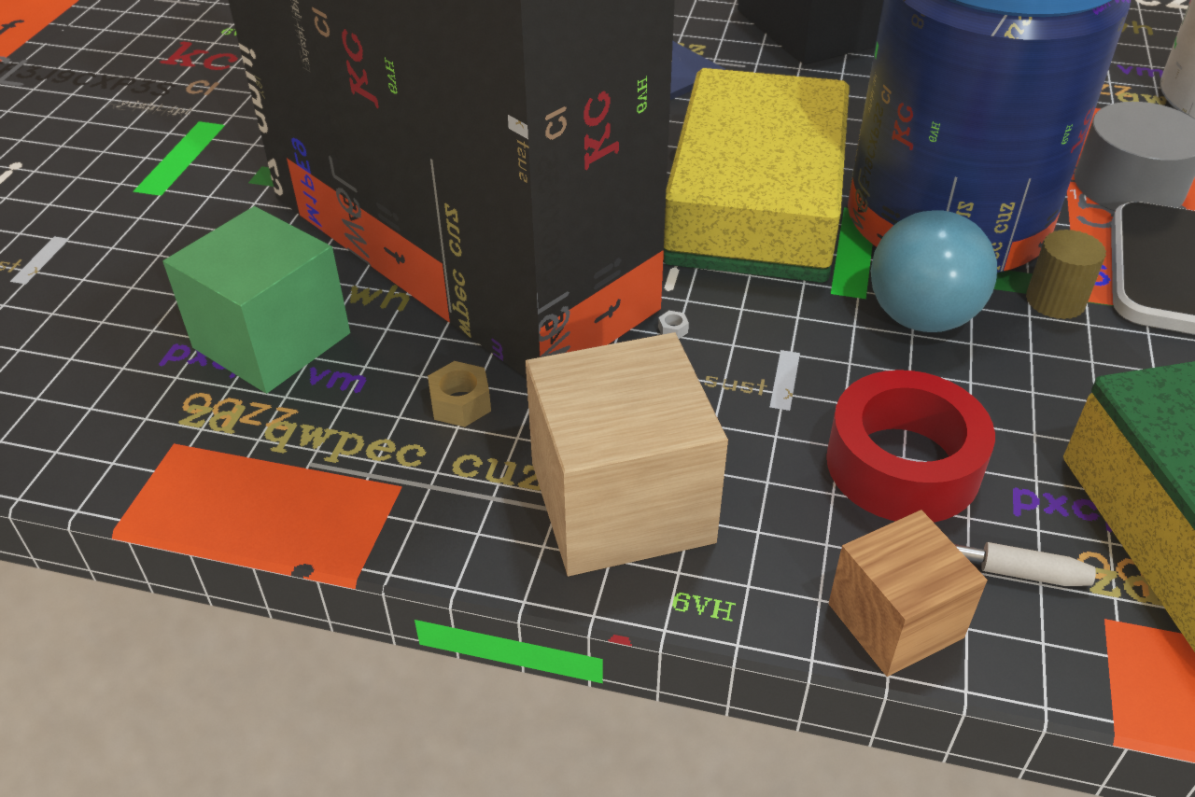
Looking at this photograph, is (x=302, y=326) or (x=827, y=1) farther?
(x=827, y=1)

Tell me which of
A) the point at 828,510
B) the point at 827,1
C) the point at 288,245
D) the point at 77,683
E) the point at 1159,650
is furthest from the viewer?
the point at 77,683

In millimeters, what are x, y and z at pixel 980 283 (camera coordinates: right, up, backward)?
(130, 39, -383)

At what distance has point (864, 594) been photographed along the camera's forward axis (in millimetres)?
304

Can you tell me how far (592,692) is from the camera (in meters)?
1.10

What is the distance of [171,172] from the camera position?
19.15 inches

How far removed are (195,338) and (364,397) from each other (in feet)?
0.22

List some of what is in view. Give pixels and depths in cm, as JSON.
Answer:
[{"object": "plug", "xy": [1031, 565], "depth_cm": 32.5}, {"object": "sponge", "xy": [758, 175], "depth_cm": 42.4}]

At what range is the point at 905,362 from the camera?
398mm

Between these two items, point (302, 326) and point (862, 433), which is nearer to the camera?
point (862, 433)

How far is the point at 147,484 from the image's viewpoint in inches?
14.14

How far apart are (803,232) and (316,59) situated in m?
0.18

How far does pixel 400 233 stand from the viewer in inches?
15.98

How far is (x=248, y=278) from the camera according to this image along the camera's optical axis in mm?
370

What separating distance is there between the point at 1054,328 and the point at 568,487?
0.687 feet

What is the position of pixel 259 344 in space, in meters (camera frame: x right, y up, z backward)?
(-0.112, 0.018, -0.375)

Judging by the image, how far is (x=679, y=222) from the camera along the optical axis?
0.42 meters

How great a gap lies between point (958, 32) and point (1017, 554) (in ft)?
0.55
